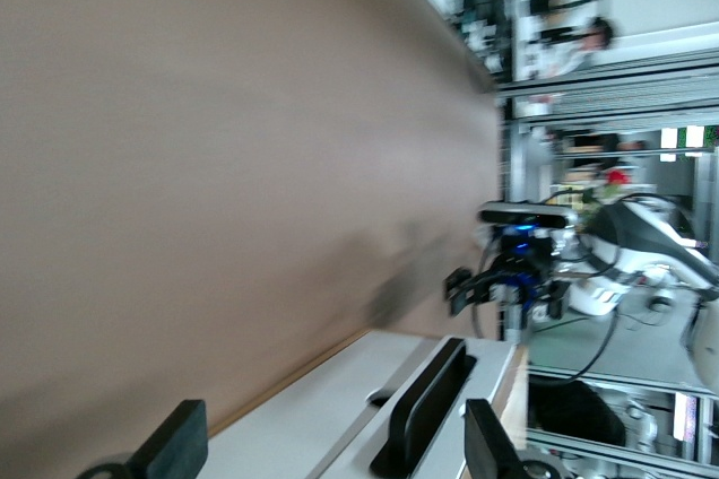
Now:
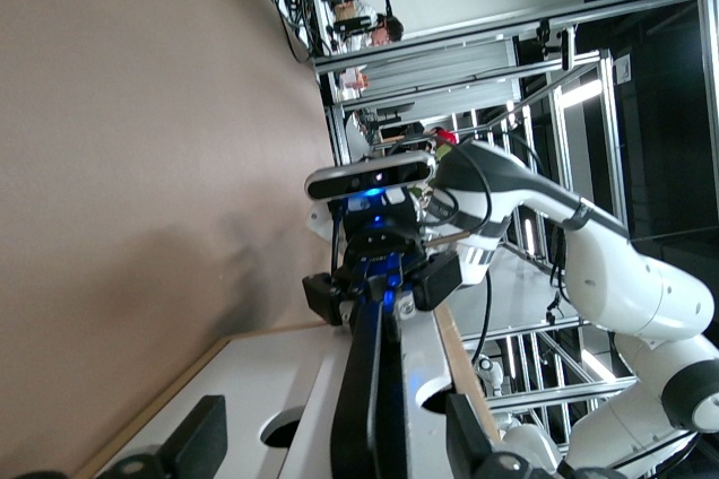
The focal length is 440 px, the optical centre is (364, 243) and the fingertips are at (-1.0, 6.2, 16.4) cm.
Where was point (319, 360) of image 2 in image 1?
[419, 362]
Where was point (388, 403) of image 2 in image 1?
[445, 403]
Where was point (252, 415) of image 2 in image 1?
[364, 385]
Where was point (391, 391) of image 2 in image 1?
[453, 391]
